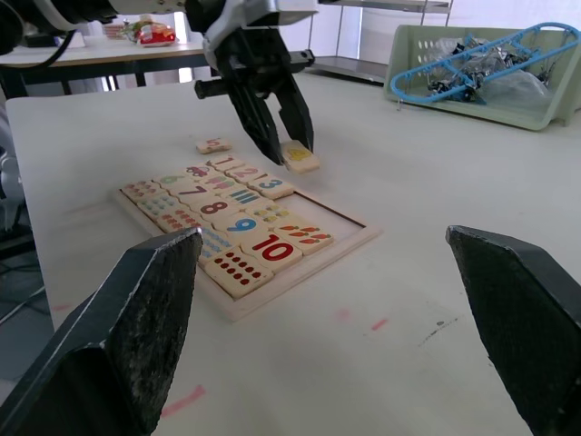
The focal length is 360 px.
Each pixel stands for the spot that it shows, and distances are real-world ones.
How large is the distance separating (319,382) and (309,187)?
19.3cm

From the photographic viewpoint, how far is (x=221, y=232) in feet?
0.813

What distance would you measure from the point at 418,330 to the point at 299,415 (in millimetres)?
75

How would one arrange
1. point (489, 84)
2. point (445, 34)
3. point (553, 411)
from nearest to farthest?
1. point (553, 411)
2. point (489, 84)
3. point (445, 34)

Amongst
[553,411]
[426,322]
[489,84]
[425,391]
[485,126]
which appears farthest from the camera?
[489,84]

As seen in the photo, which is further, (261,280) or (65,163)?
(65,163)

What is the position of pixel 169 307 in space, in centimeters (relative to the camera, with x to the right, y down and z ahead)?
(-2.7, 2.1, 7.9)

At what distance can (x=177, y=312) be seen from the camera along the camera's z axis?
0.084m

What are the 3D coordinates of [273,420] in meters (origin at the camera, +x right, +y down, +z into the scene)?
(-0.006, 0.081, 0.140)

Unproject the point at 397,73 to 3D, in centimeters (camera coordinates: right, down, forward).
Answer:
(17.7, -23.3, 57.9)

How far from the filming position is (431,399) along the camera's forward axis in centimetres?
14.6

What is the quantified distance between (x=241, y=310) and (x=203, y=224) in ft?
0.287

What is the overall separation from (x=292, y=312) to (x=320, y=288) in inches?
0.99

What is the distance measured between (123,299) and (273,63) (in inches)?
9.90

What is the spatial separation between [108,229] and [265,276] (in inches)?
5.40

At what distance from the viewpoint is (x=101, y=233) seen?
0.854 feet

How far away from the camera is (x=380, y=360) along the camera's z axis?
0.163 m

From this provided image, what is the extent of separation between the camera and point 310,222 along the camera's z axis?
0.867ft

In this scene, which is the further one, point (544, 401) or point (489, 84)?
point (489, 84)

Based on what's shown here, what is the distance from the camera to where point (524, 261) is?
7.2cm

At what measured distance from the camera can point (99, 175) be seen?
34.8 centimetres

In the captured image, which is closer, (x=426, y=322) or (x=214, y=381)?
(x=214, y=381)

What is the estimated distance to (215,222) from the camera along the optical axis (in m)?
0.259
